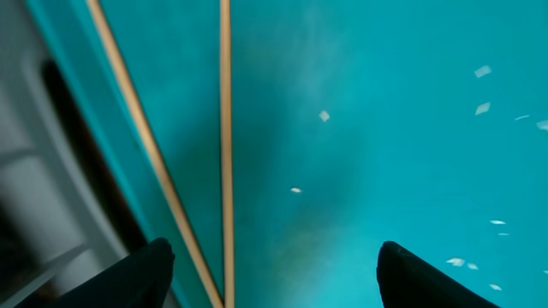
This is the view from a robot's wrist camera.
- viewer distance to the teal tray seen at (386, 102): 0.178 m
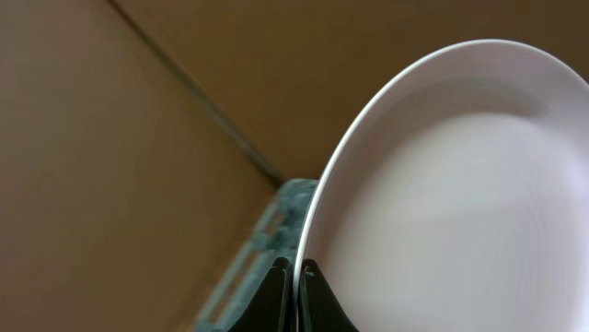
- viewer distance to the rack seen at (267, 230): 0.626 m
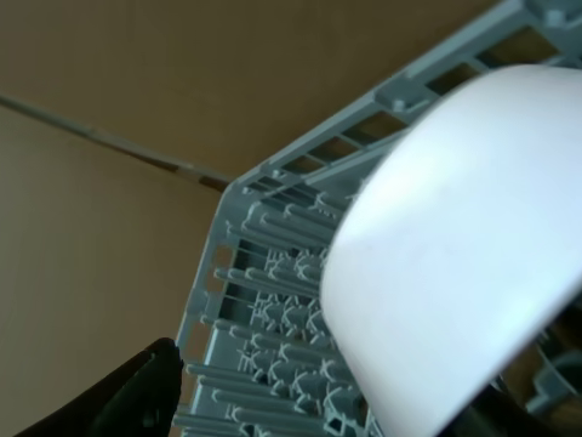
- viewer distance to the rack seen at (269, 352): 0.424 m
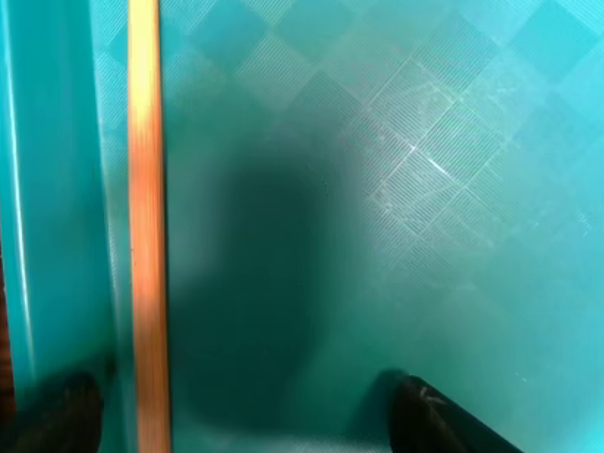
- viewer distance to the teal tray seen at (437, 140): 0.099 m
